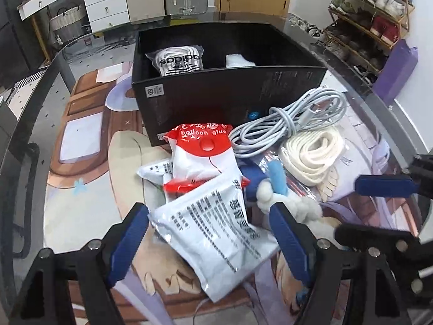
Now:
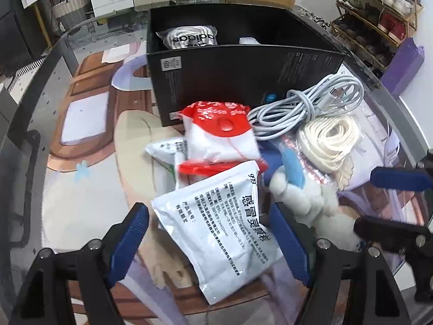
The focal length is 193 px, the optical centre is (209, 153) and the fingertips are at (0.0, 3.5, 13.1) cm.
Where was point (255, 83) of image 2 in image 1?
[238, 101]
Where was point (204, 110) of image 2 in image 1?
[187, 132]
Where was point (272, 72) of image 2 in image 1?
[254, 91]
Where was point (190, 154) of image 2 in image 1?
[175, 174]
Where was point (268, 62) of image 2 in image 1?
[249, 82]
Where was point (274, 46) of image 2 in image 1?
[253, 67]
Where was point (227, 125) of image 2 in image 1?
[208, 145]
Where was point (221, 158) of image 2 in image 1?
[203, 176]
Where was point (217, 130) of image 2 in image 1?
[199, 151]
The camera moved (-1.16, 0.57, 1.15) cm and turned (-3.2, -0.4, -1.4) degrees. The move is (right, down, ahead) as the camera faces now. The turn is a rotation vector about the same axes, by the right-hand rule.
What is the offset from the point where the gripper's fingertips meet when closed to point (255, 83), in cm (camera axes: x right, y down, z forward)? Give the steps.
Same point in image 1: (238, 101)
Lens distortion: too large to triangulate
Estimated depth ≈ 14.4 cm
Right of the camera ≈ 3.7 cm
Down from the camera ≈ -5.6 cm
From the fingertips = (right, down, depth) - fingertips = (3.7, -5.6, 14.4) - (0.0, 3.5, 13.1) = (3.7, -9.1, 1.3) cm
Between the fingers? no
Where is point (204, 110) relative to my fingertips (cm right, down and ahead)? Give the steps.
Same point in image 1: (187, 132)
Lens distortion: small
Without the rotation = (187, 132) rotated by (3.2, 0.4, 1.4) degrees = (189, 121)
Parallax in x = 189 - 204 = -15 px
Pixels from centre = 189 - 209 = -20 px
Depth = (focal length · move right - pixels from centre · move ahead) / parallax = (193 · (-1.16) - (-20) · 1.15) / (-15) = (-223.88 - (-23)) / (-15) = -200.88 / (-15) = 13.4 cm
Right of the camera = (x - centre x) · depth / focal length = (204 - 209) · 13.4 / 193 = -0.3 cm
Down from the camera = (y - centre y) · depth / focal length = (110 - 153) · 13.4 / 193 = -3.0 cm
From the fingertips = (right, down, depth) - fingertips = (-0.3, -3.0, 13.4) - (0.0, 3.5, 13.1) = (-0.3, -6.5, 0.3) cm
Between the fingers? no
